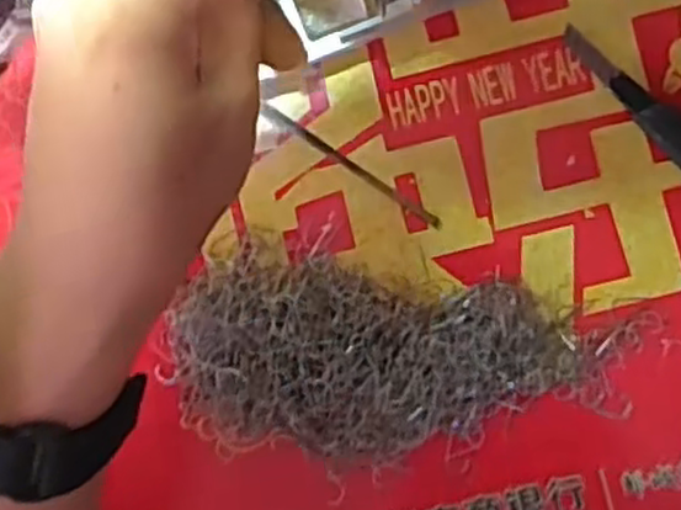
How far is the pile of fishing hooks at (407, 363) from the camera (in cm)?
40.6
